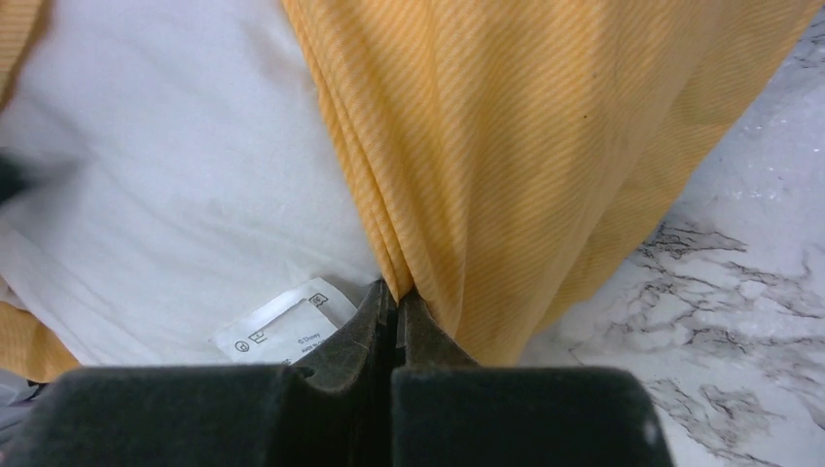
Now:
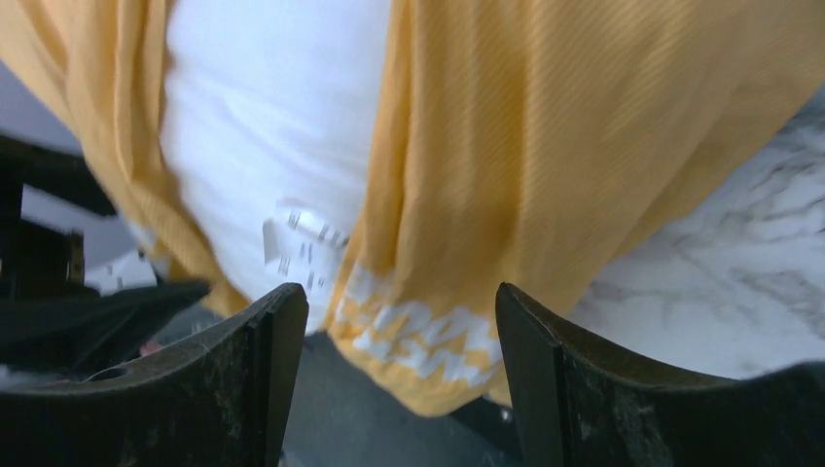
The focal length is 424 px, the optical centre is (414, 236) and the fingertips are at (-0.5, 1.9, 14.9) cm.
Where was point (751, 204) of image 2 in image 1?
[630, 317]
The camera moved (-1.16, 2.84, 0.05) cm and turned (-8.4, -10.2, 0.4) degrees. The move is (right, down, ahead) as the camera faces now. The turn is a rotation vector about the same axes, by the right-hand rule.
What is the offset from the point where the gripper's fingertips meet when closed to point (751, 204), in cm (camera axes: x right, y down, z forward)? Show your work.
Match in image 1: (630, 317)
Lens distortion: small
Corrected for the turn = (630, 317) rotated by (8.4, 10.2, -0.4) degrees = (731, 257)
Disparity in y = 257 − 204 = 53 px
Pixels from centre = 257 − 236 = 21 px
Depth = (focal length × move down − pixels from centre × move ahead) / disparity = (424 × 2.84 − 21 × 0.05) / 53 = (1204.16 − 1.05) / 53 = 1203.11 / 53 = 22.7 cm
Right of the camera ≈ 18.4 cm
Down from the camera ≈ -1.7 cm
From the fingertips = (right, down, depth) − fingertips = (18.4, -1.7, 22.7) − (-0.5, 1.9, 14.9) = (18.9, -3.6, 7.8) cm
Between the fingers? no
